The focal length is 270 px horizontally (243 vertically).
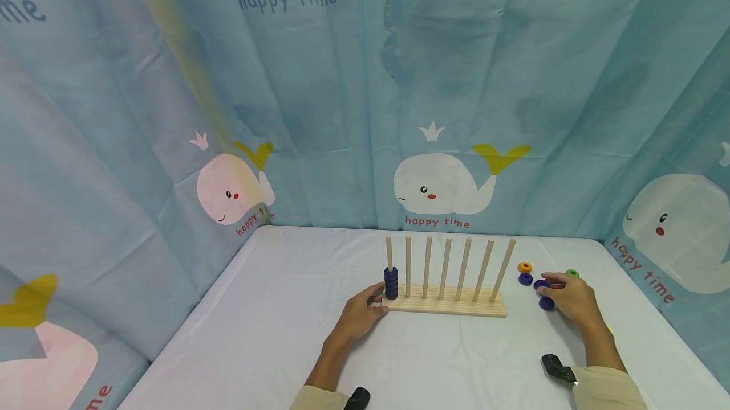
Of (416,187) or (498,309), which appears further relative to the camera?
(416,187)

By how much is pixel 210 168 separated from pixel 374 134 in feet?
1.379

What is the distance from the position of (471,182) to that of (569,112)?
0.793 feet

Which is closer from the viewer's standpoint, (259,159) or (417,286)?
(417,286)

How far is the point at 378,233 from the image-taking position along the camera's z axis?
81.0cm

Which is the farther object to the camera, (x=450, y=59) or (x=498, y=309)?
(x=498, y=309)

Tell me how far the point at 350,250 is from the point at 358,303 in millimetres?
233

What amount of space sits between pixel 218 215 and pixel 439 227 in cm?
60.9

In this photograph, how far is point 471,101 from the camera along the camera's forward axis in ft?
1.769

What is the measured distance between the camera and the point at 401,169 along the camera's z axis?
66.7 cm

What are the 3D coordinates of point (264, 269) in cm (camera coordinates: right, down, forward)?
(-28.0, 18.6, 68.9)

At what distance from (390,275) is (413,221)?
26.7 cm

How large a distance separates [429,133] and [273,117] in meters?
0.360

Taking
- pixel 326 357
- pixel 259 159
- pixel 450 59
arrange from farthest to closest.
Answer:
pixel 259 159 → pixel 450 59 → pixel 326 357

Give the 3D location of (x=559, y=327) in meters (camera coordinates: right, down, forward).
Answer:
(0.377, 0.274, 0.534)

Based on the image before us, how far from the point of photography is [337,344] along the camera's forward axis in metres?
0.446

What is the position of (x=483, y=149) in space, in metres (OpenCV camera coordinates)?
(0.252, -0.139, 0.599)

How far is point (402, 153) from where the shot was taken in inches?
25.14

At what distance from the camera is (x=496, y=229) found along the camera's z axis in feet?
2.464

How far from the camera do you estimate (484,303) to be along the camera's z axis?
57.7 cm

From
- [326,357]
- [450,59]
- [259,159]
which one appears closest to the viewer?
[326,357]

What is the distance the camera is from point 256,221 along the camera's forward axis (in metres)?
0.843

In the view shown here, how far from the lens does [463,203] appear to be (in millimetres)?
704
